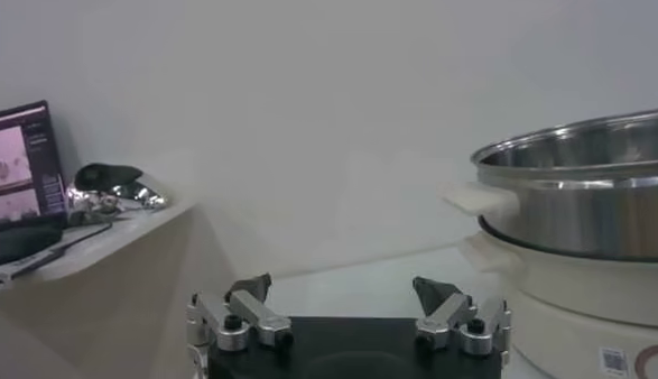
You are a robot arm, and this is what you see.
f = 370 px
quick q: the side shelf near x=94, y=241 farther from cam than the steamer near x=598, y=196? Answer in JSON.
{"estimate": true}
